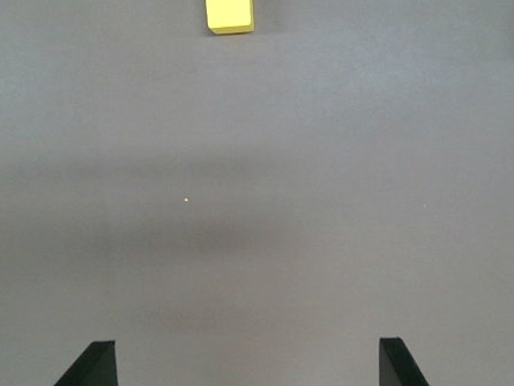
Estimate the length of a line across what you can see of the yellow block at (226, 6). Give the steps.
Actual size ≈ 5.1 cm
Endpoints: (207, 8), (252, 5)
Size in pixels = √((252 - 207)² + (8 - 5)²) = 45 px
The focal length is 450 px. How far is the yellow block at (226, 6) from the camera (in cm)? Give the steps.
Distance from the camera = focal length · actual size / size in pixels = 450 · 5.1 / 45 = 51.0 cm
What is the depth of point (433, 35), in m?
0.55
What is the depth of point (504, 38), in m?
0.54
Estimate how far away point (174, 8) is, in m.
0.55
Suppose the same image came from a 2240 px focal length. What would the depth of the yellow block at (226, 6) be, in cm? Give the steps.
Distance from the camera = focal length · actual size / size in pixels = 2240 · 5.1 / 45 = 253.9 cm
